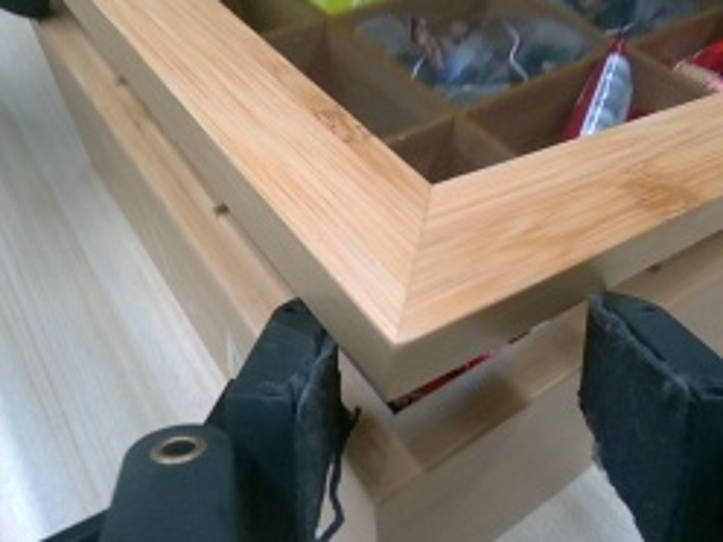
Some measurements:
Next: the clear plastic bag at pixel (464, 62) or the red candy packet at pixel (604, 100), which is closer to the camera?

red candy packet

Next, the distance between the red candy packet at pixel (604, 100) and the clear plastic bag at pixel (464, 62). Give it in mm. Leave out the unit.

58

